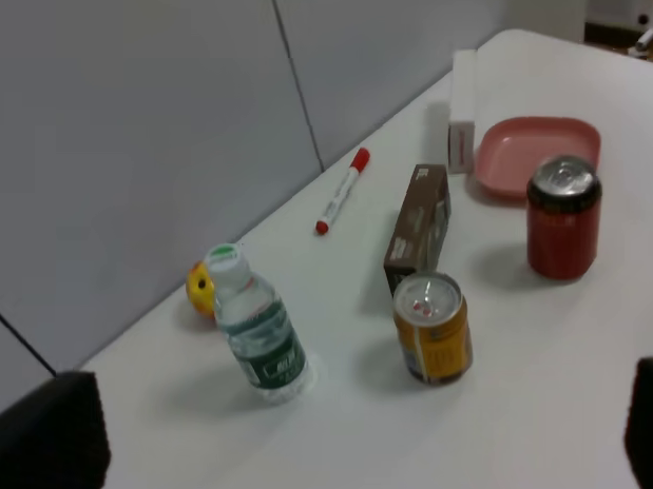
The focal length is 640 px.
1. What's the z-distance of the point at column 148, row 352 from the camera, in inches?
23.2in
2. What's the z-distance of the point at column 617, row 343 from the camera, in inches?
19.2in
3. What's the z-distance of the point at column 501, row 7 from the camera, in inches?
32.8in
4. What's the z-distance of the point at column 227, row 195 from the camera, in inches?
25.3in
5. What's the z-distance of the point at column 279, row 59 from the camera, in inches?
24.4in
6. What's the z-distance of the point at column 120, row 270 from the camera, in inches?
23.2in
